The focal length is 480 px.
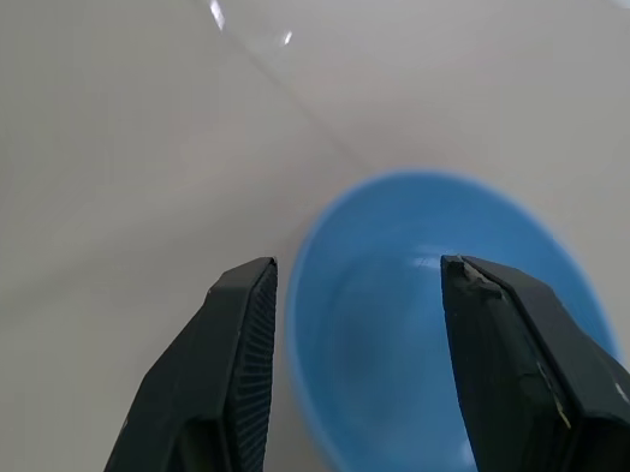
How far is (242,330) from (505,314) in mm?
40

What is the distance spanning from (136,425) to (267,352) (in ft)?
0.101

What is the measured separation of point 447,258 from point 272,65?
0.215 m

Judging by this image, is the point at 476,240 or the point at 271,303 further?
the point at 476,240

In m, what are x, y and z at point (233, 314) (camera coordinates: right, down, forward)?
(-0.012, 0.012, 0.073)

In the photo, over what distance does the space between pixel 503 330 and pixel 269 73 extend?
0.789 ft

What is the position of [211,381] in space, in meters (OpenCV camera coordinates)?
(-0.014, 0.019, 0.063)

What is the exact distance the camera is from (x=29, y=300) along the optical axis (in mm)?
176

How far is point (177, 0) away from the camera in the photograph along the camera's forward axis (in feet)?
0.903

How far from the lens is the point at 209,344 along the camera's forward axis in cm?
6.8

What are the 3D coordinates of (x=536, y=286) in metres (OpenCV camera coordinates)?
(0.035, 0.008, 0.074)

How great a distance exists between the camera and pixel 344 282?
199mm

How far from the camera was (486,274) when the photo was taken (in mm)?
83

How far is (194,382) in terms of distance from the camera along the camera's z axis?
63 millimetres

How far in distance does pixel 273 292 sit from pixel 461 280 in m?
0.037

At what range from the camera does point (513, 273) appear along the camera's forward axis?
0.081 meters

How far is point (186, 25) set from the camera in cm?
26.9

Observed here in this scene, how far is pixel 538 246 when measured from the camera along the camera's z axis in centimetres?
21.8

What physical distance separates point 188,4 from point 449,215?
20.0 centimetres
